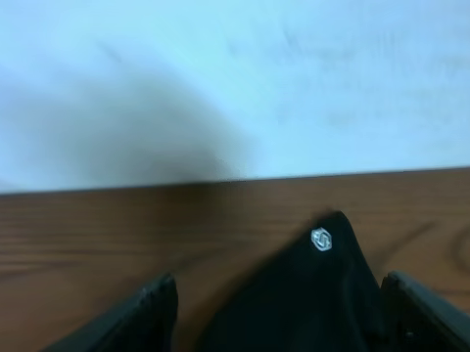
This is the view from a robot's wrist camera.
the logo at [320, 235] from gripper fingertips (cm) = 19.8
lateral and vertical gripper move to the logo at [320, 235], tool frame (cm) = right: 3.7; down: 10.3
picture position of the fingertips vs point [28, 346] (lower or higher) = higher
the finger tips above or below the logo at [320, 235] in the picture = below
